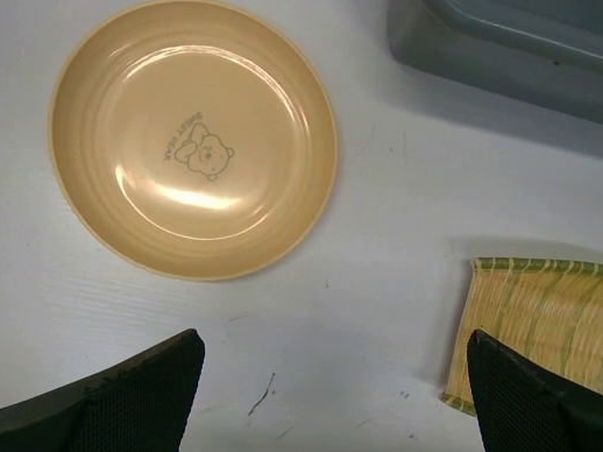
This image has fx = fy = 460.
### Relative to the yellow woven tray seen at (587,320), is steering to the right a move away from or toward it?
Toward.

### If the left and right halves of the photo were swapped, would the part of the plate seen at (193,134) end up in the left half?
No.

